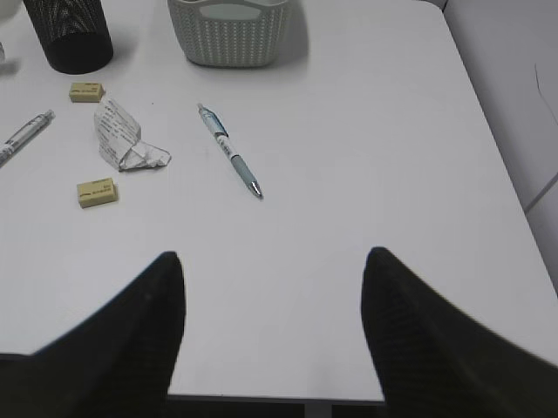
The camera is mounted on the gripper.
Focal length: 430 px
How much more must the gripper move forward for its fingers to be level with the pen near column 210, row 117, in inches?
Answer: 14.6 inches
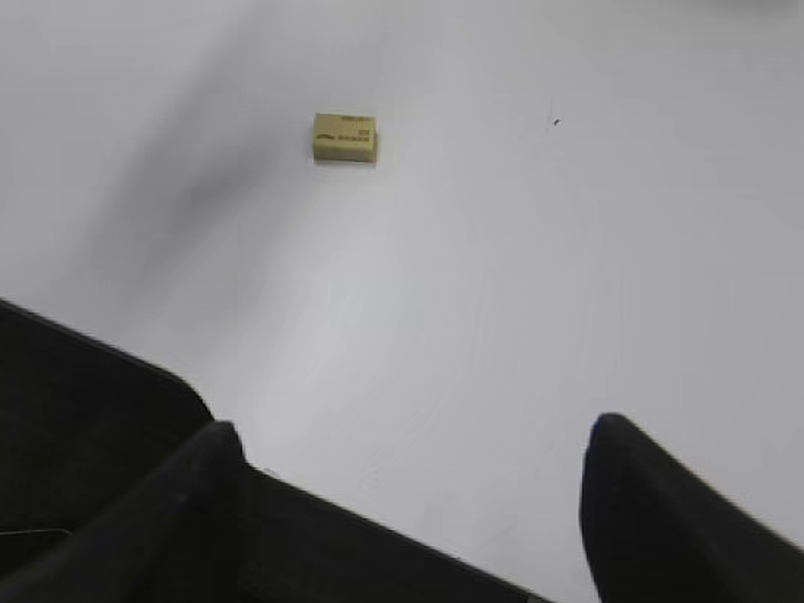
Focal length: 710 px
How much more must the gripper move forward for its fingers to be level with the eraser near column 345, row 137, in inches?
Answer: 10.8 inches
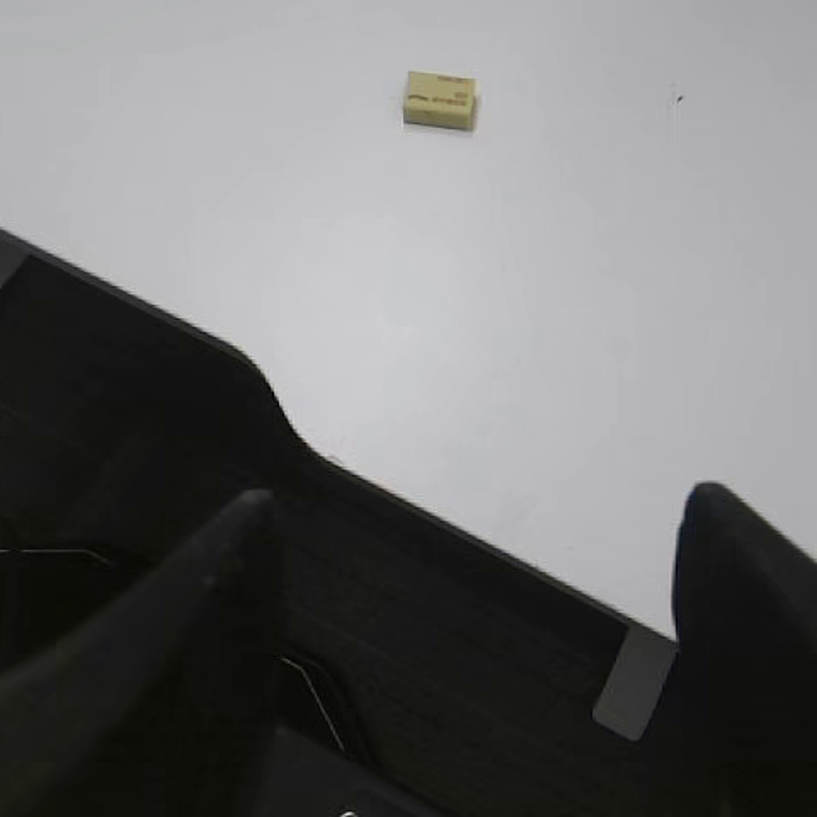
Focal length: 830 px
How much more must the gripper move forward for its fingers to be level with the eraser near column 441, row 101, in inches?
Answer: 11.7 inches
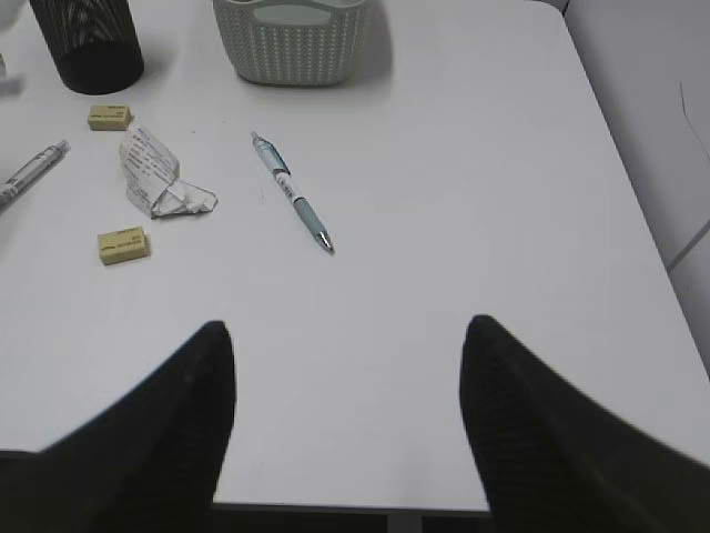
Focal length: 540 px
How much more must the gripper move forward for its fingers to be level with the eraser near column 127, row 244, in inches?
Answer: 10.5 inches
